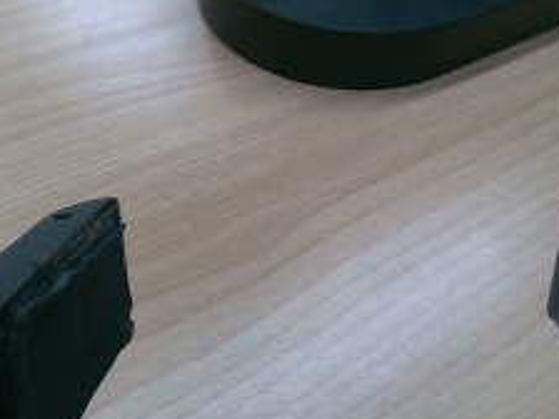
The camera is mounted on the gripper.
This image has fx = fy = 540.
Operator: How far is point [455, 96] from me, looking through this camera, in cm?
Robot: Close to 24 centimetres.
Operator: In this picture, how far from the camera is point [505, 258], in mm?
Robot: Somewhere near 188 millimetres.
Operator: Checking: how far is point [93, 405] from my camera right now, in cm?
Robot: Estimated at 16 centimetres.
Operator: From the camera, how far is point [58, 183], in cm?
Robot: I'd say 21 centimetres.
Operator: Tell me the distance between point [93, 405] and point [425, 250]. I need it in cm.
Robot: Close to 12 centimetres.
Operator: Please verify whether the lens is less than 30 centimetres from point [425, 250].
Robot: Yes
